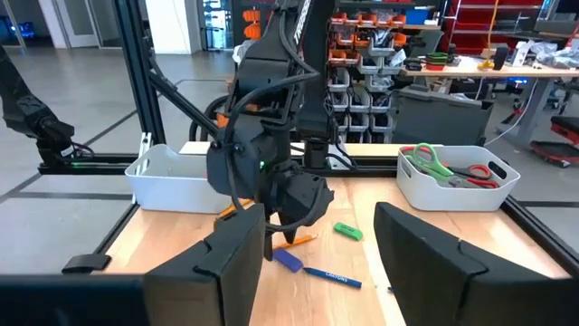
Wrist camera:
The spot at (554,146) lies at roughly 267 cm from the camera.
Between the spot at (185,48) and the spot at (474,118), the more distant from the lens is the spot at (185,48).
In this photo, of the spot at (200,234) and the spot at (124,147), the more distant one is the spot at (124,147).
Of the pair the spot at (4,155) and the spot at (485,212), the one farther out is the spot at (4,155).
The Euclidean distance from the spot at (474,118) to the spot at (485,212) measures 152 cm.
